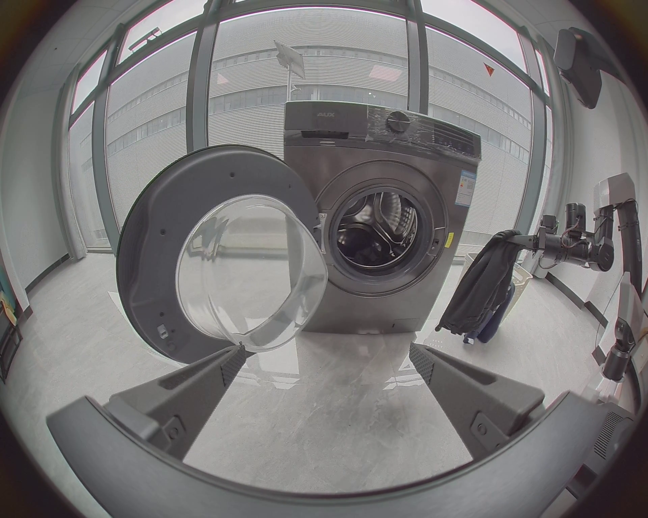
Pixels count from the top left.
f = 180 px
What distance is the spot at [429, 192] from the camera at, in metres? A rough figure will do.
approx. 0.45 metres

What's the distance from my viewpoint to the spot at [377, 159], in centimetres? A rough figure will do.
approx. 41 centimetres

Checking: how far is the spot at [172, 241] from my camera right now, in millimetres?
approx. 188 millimetres

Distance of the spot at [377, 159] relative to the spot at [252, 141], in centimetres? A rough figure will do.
approx. 102 centimetres

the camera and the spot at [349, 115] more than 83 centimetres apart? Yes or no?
no

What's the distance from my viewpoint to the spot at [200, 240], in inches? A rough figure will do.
approx. 9 inches

